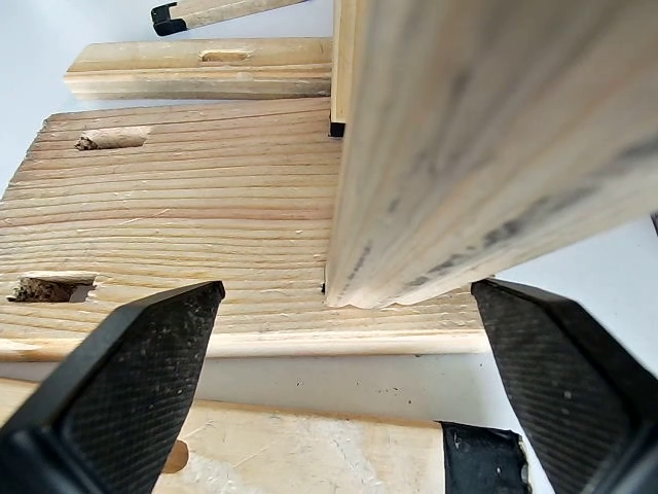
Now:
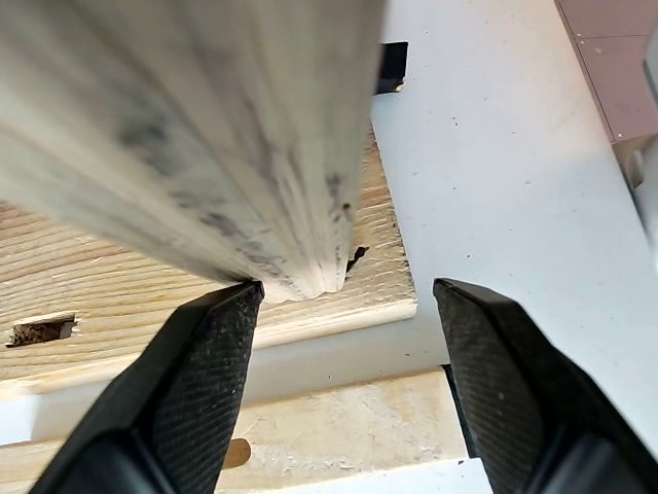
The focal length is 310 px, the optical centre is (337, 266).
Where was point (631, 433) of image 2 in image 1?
on the gripper
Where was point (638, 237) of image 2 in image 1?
out of view
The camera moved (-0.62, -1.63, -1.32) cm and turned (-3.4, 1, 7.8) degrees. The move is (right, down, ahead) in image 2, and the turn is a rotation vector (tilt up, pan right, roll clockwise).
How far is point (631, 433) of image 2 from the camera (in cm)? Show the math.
Match in image 1: it moves with the camera, so can't triangulate
Depth by eye ≈ 5.0 cm
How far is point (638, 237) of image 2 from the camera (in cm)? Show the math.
Match in image 1: out of view, so can't triangulate
Depth by eye ≈ 16.8 cm
